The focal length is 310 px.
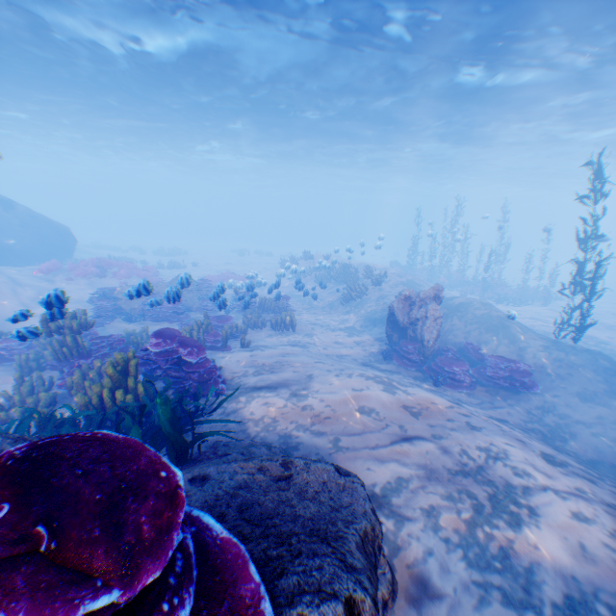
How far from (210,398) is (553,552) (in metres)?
5.54

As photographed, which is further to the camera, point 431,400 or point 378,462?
point 431,400

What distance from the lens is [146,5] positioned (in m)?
12.1

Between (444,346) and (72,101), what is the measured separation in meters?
30.9

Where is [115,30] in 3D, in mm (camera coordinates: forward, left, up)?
(13844, 8674, 12481)

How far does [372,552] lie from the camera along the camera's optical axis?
2.21 metres

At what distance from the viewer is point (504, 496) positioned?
3971mm

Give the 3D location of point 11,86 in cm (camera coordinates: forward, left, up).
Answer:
(2102, 2026, 1514)

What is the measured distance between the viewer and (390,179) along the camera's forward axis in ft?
168

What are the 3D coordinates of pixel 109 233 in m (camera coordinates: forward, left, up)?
(71.75, 46.30, 17.38)

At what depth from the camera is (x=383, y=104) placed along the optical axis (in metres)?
20.3

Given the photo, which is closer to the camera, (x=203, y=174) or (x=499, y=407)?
(x=499, y=407)

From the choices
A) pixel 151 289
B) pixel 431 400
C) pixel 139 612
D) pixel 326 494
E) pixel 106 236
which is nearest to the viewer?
pixel 139 612

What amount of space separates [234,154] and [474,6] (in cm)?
3283

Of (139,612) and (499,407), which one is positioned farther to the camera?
(499,407)

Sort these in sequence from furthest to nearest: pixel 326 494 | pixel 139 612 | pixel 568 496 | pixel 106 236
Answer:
pixel 106 236 > pixel 568 496 > pixel 326 494 > pixel 139 612

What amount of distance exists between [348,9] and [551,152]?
2828 centimetres

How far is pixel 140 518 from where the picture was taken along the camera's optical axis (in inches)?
46.6

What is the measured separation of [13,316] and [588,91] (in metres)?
26.6

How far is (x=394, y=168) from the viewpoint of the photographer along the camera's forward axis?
42000 mm

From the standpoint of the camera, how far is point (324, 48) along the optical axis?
46.9 feet

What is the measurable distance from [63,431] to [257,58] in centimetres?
1811

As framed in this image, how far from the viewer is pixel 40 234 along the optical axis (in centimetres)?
2275
